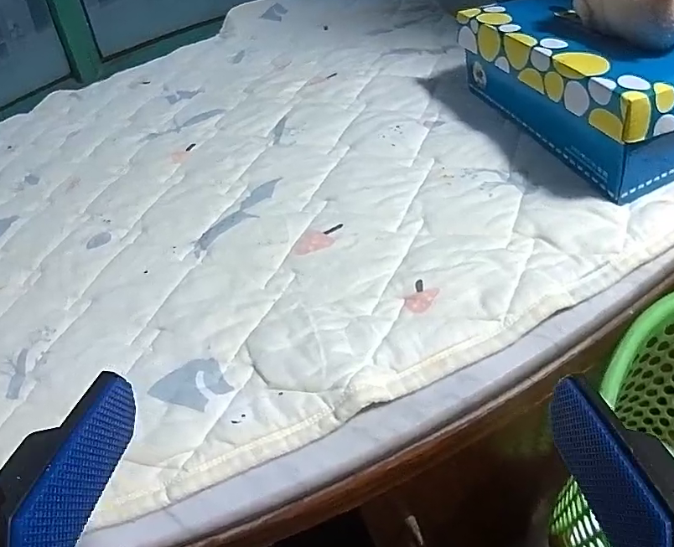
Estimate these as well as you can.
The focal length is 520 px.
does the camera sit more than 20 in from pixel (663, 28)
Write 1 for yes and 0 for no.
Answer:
0
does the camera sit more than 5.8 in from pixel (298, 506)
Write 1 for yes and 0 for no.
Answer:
1
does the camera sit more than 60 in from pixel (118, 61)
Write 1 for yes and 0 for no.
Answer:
0
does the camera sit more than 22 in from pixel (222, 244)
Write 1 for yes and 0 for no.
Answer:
0
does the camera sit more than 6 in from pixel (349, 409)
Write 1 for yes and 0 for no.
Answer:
1
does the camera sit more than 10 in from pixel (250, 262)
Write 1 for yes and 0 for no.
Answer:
1
